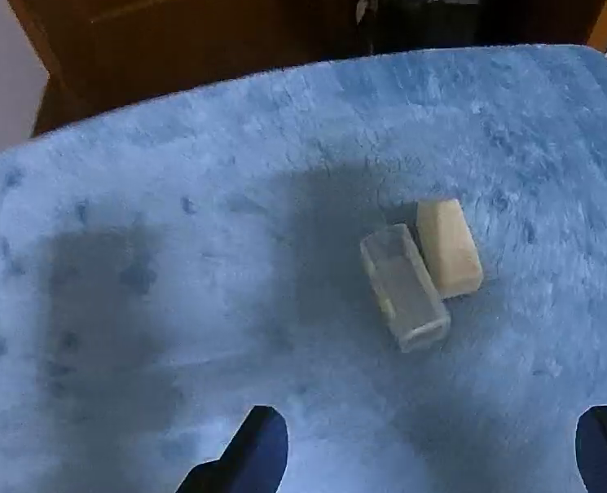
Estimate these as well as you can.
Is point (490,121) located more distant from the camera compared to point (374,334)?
yes
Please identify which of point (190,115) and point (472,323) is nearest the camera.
point (472,323)
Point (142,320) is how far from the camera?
31.3cm
